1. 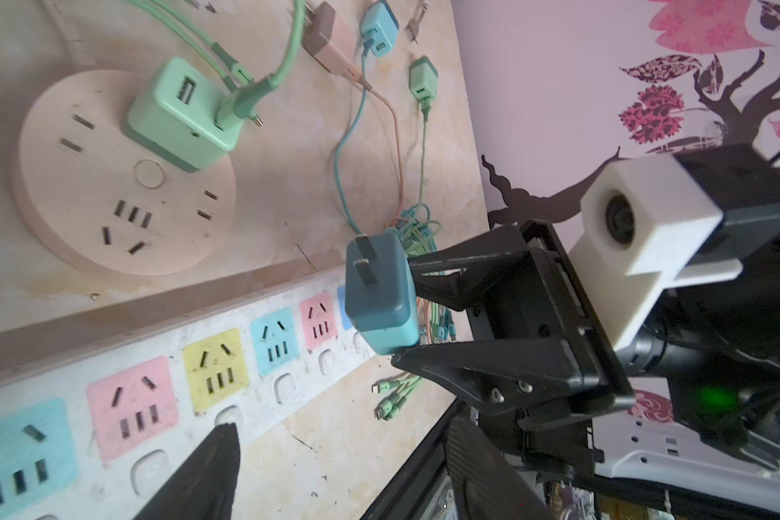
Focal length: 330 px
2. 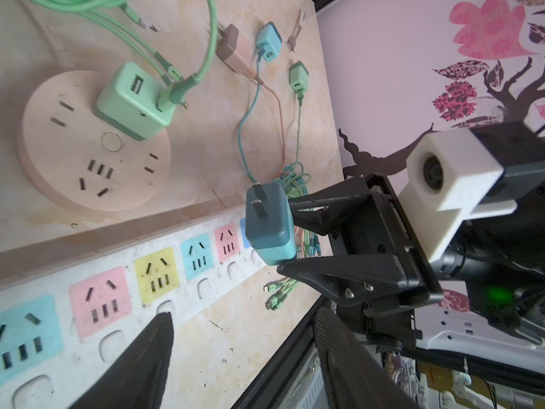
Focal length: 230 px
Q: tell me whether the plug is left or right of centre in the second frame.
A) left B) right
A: A) left
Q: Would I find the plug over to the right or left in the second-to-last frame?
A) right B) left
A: B) left
